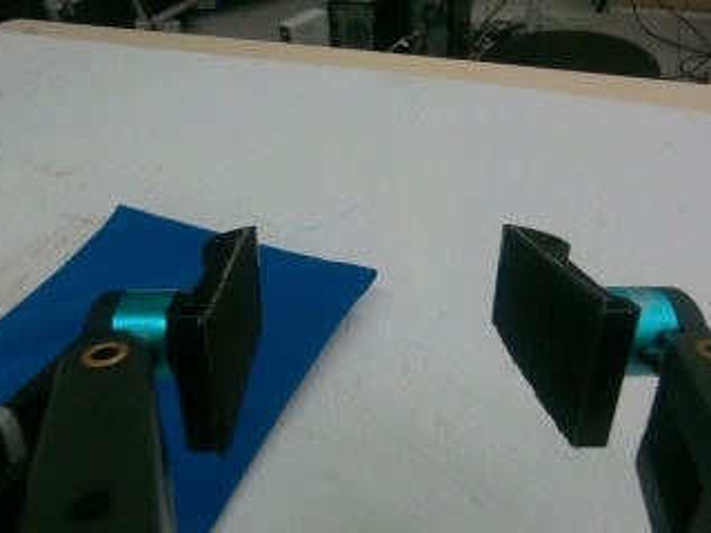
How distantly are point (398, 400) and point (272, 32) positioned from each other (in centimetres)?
229.9

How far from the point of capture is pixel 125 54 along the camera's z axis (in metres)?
0.50

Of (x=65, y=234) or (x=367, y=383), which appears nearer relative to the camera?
(x=367, y=383)

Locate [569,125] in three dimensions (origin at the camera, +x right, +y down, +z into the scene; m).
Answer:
(0.145, -0.096, 0.334)

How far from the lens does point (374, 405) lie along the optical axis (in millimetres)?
203

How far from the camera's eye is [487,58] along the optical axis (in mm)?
950

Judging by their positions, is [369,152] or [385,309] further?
[369,152]

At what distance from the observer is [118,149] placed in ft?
1.20

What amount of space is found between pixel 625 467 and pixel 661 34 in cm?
215.1

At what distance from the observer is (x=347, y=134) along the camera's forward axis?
0.35 meters

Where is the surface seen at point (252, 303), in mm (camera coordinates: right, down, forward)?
(-22, 8, 100)

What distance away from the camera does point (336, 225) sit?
28.2 centimetres

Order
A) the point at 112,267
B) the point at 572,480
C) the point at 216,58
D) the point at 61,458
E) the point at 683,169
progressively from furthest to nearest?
the point at 216,58 → the point at 683,169 → the point at 112,267 → the point at 572,480 → the point at 61,458

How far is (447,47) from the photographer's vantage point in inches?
64.89

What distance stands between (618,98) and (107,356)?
386 mm

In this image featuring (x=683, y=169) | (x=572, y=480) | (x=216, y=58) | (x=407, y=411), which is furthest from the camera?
(x=216, y=58)

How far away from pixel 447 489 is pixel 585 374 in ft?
0.39

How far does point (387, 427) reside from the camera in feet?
0.64

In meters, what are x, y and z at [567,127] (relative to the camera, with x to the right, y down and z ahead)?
(0.143, -0.094, 0.333)

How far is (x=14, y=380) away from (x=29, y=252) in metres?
0.10

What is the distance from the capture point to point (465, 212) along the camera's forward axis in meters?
0.28

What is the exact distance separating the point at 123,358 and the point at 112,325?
0.01m

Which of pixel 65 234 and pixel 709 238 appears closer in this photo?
pixel 709 238
